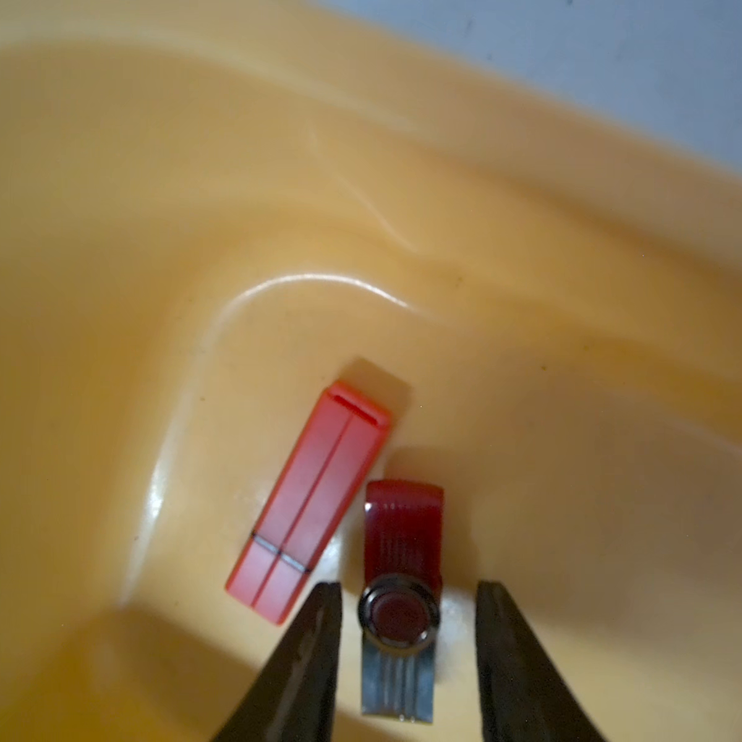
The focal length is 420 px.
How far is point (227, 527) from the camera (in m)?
0.104
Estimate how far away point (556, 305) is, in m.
0.088
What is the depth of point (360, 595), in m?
0.092
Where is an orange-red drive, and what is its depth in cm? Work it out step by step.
Position in the image: (310, 501)
Endpoints: (250, 607), (364, 396)
Span in the image = sqrt((364 - 250)^2 + (607 - 396)^2) = 240 px
Physical span ≈ 5.6 cm
Depth = focal length * physical span / span in the image = 420 * 5.6 / 240 = 9.8 cm
